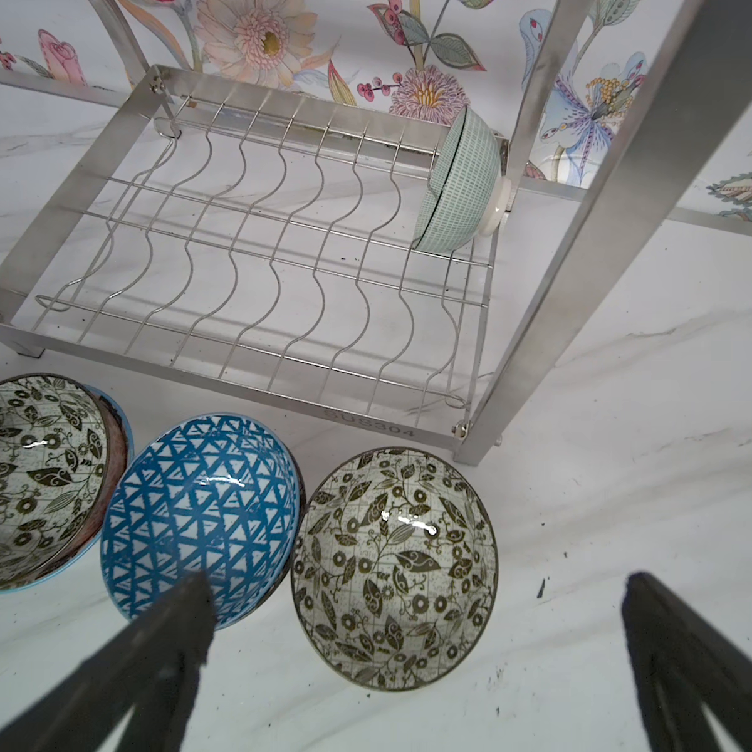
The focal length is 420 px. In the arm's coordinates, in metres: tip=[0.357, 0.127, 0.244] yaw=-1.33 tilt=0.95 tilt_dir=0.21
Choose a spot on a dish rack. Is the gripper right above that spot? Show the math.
Dish rack: pixel (370, 421)
Going straight down, the gripper lands at: (394, 590)
Error right in the picture ≈ -0.019 m
Error up in the picture ≈ 0.097 m
Picture right, in the arm's axes = (cos(yaw), sin(yaw)) = (cos(-1.33), sin(-1.33)) = (0.238, -0.971)
Picture up, in the arm's axes = (-sin(yaw), cos(yaw)) = (0.971, 0.238)
Move = error right × picture right + error up × picture up = -0.019 × (0.238, -0.971) + 0.097 × (0.971, 0.238) = (0.090, 0.042) m
Target = tip + move = (0.357, 0.127) + (0.090, 0.042) = (0.447, 0.169) m
Length of the move = √(0.090² + 0.042²) = 0.099 m
Lined up (within 0.02 m)? 0.099 ≥ 0.02, so no
